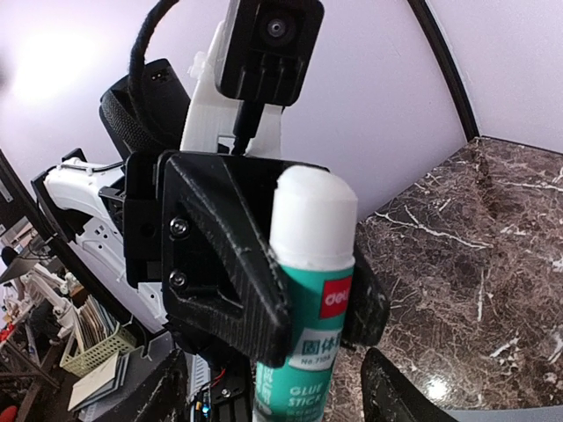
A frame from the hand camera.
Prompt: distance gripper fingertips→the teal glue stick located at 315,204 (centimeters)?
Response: 6.1

